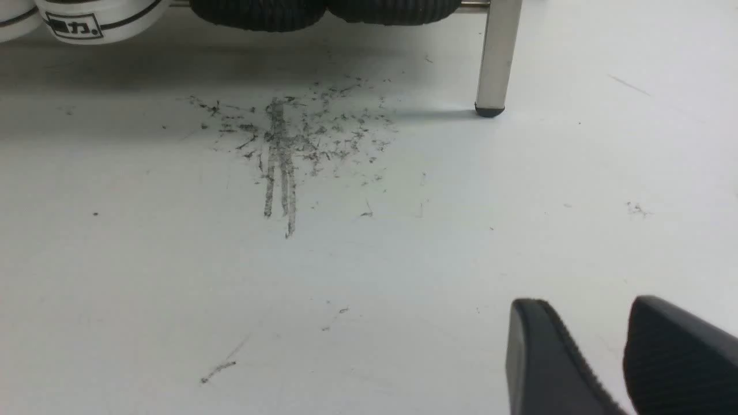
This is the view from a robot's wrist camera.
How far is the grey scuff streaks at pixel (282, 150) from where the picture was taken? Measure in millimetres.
379 millimetres.
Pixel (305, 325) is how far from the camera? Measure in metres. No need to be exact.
0.27 metres.
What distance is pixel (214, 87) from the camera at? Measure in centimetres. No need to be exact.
44 centimetres.
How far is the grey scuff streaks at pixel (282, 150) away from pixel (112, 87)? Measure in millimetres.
186 millimetres.
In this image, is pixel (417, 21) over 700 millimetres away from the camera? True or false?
False.
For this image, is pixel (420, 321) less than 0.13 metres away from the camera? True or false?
False.
